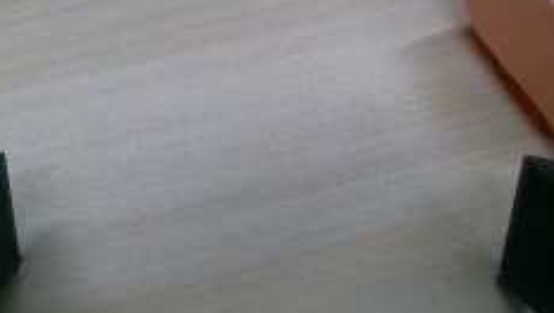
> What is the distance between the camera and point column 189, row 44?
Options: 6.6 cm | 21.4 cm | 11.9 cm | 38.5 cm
11.9 cm
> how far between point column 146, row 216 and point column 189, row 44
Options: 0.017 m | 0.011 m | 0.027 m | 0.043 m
0.043 m
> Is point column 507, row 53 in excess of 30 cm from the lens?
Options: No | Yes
No
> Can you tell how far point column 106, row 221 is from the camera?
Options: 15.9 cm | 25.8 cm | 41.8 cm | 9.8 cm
9.8 cm
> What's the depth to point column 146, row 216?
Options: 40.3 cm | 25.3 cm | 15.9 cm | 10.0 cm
10.0 cm
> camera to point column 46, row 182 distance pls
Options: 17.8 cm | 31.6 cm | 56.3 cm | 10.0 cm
10.0 cm
